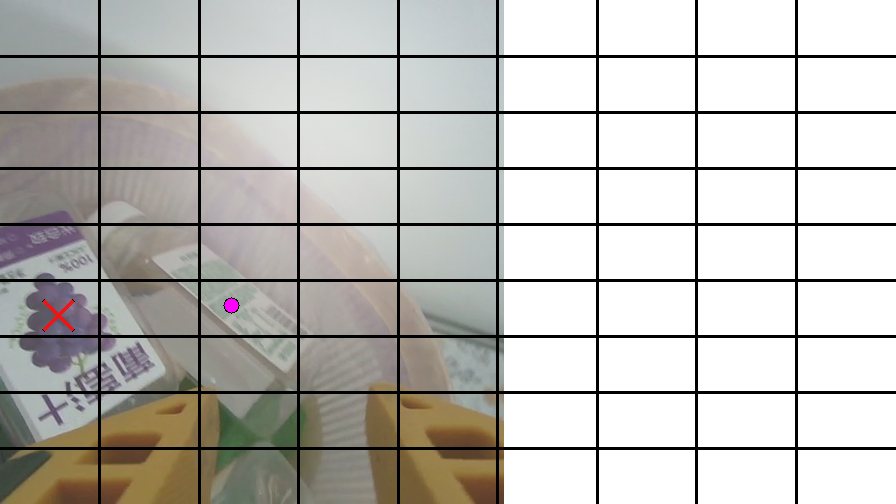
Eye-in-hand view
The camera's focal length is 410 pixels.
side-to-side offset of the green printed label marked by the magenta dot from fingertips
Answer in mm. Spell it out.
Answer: thirty-three millimetres left
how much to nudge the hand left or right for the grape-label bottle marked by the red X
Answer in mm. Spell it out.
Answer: ninety-nine millimetres left
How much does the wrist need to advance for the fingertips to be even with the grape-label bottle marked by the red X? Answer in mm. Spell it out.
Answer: seventy-five millimetres
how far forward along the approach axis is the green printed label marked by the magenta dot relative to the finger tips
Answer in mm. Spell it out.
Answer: one hundred twenty-six millimetres
